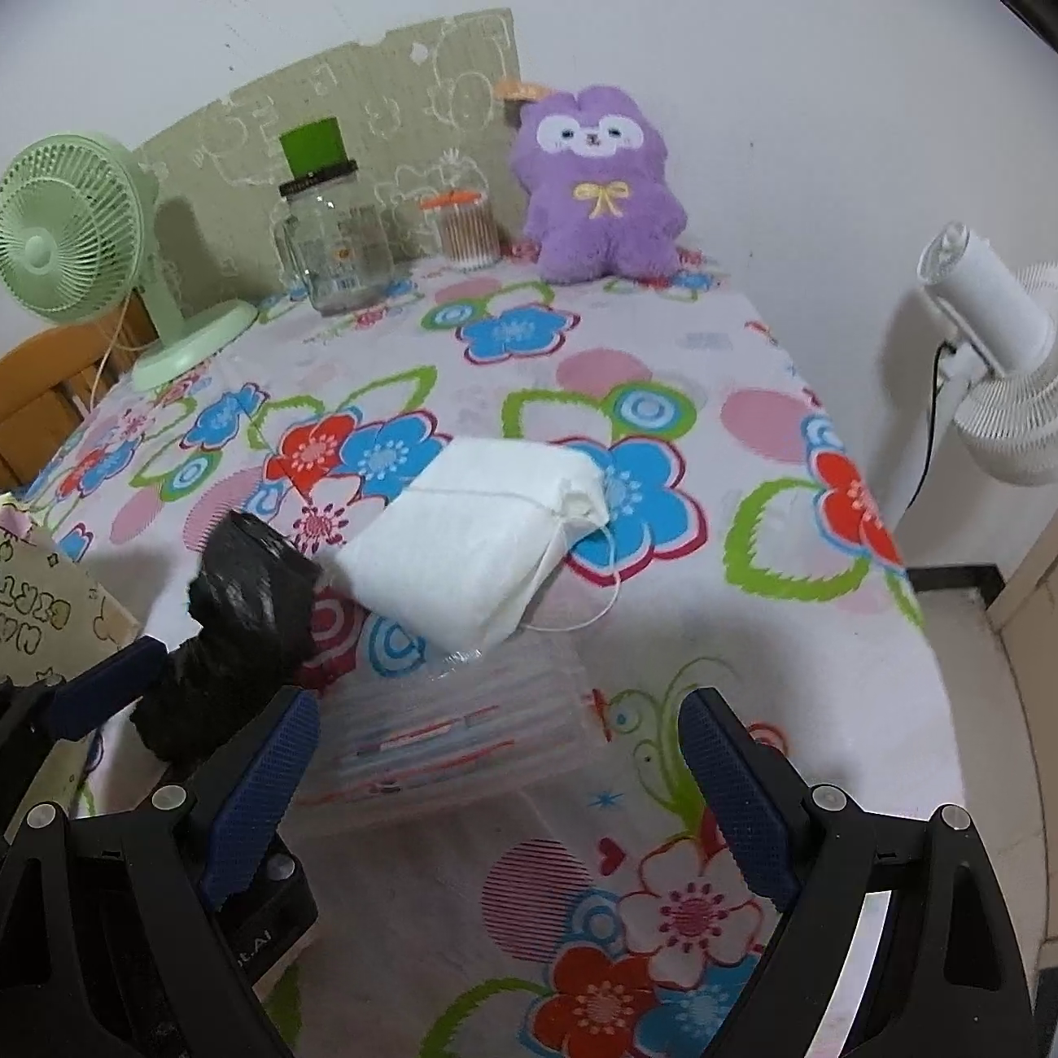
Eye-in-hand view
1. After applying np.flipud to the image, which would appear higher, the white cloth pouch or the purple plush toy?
The white cloth pouch.
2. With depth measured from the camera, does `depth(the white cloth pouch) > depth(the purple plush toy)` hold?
No.
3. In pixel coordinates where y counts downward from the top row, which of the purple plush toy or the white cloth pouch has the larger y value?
The white cloth pouch.
